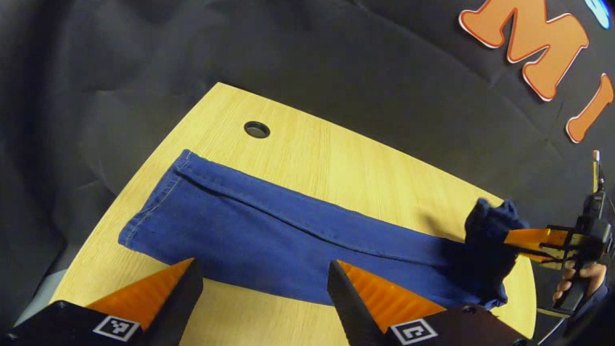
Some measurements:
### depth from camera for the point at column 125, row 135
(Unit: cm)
58.4

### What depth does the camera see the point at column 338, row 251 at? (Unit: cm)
38.2

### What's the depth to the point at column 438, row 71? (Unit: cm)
47.0

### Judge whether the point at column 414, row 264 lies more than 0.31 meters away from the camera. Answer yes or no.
Yes.

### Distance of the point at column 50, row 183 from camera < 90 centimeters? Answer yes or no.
Yes.

